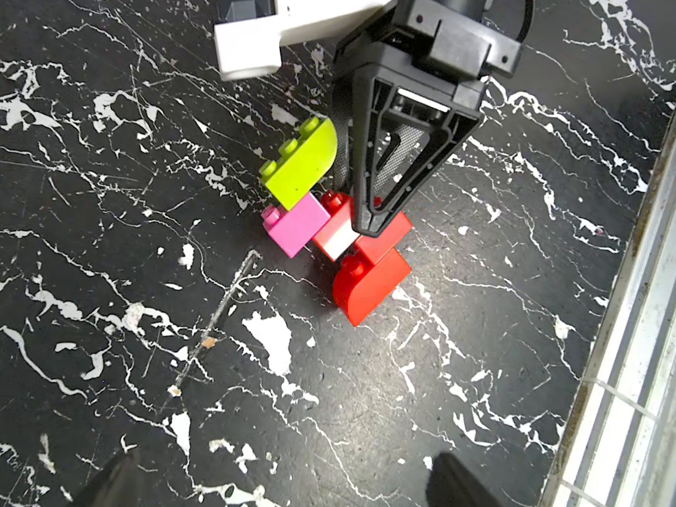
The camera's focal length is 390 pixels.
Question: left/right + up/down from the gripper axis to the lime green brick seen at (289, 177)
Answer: Right 0.2 cm, up 2.6 cm

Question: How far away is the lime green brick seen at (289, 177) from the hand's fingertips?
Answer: About 14.9 cm

